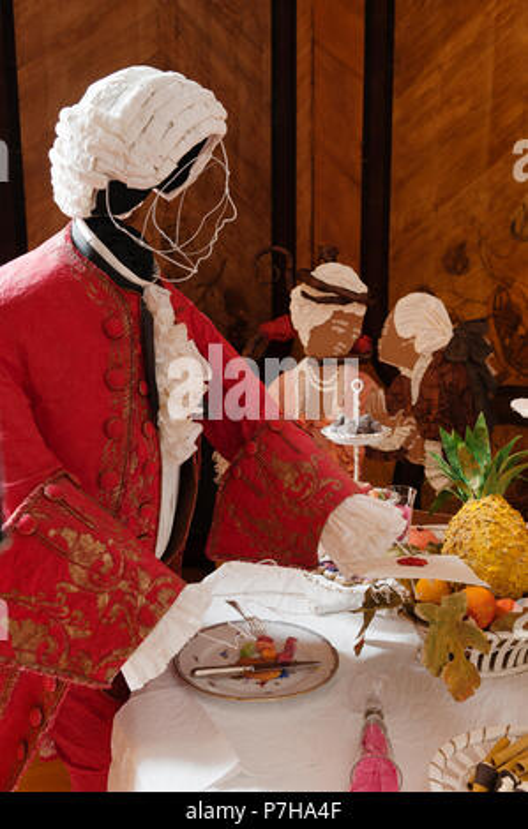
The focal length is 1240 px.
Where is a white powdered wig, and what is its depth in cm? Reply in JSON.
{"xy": [131, 134], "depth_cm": 189.7}
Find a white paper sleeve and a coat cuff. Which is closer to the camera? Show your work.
White paper sleeve: at (168, 635), depth ≈ 181.0 cm
Coat cuff: at (276, 498), depth ≈ 215.1 cm
Comparison: 181.0 < 215.1
Answer: white paper sleeve
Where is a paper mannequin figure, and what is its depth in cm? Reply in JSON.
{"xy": [325, 355], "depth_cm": 333.4}
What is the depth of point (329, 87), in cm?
398.7
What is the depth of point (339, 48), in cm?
395.0
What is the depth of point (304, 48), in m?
3.98
